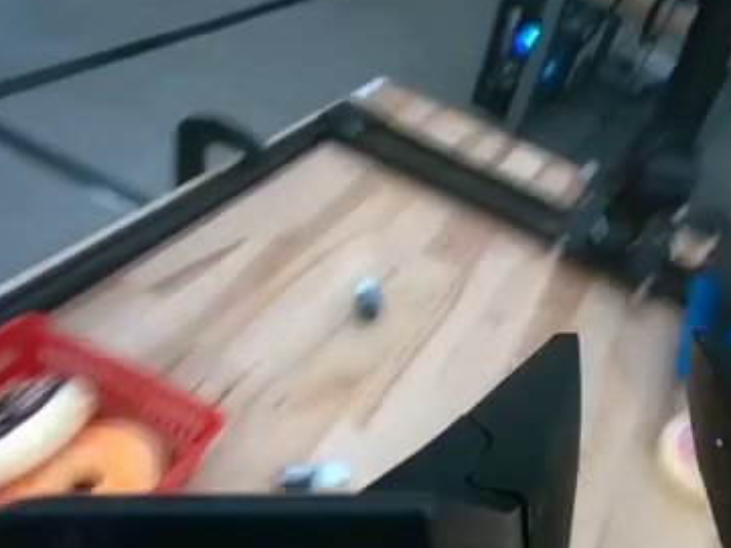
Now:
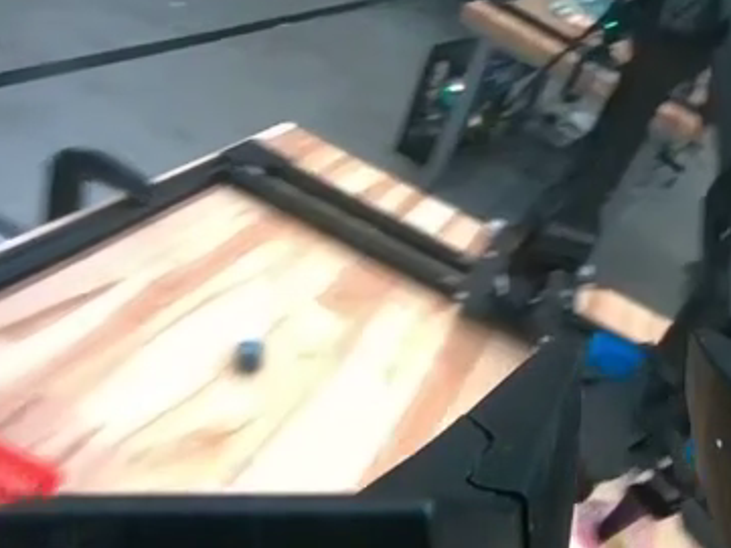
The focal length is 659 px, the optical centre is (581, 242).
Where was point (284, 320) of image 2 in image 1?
[397, 270]
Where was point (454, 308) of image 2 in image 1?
[555, 254]
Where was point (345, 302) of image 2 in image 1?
[450, 251]
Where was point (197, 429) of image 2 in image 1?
[330, 373]
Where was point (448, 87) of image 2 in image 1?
[523, 36]
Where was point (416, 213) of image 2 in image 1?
[511, 160]
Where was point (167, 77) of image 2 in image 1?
[255, 43]
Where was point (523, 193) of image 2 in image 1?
[611, 137]
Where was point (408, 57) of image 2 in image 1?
[480, 7]
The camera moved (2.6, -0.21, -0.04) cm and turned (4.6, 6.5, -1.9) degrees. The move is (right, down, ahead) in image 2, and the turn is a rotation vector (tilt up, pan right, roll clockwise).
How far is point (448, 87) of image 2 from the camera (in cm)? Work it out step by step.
In image 1: (523, 36)
Lens distortion: small
Without the rotation = (523, 36) rotated by (-4.6, -6.5, 1.9) degrees = (455, 87)
Shift in x = 455 − 448 = 7 px, too small to triangulate
Depth ≈ 262.4 cm
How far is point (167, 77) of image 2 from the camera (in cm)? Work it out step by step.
In image 1: (255, 43)
Lens distortion: small
Without the rotation = (255, 43) rotated by (-4.6, -6.5, 1.9) degrees = (171, 76)
Shift in x = 171 − 167 = 4 px, too small to triangulate
Depth ≈ 256.9 cm
